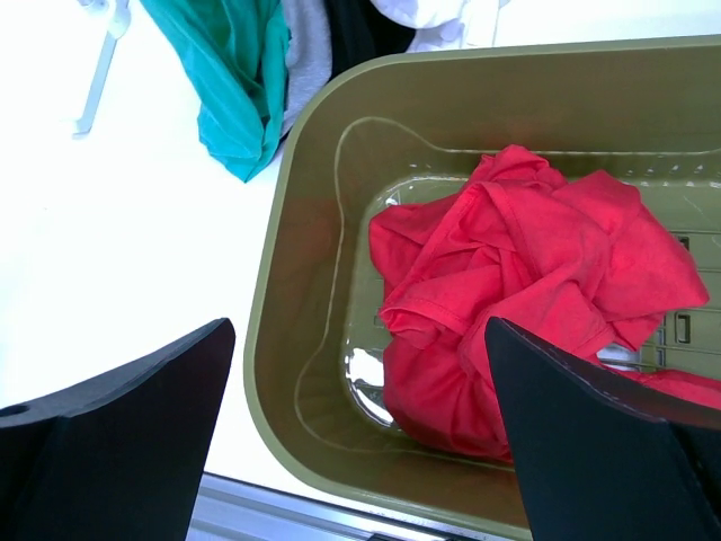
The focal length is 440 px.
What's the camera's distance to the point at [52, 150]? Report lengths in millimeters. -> 605 mm
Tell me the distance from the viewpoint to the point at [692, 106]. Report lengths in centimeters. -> 29 cm
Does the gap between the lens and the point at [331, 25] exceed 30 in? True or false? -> false
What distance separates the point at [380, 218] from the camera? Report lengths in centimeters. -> 39 cm
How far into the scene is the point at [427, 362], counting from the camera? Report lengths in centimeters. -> 31 cm
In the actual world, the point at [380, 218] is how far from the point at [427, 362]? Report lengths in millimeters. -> 138 mm
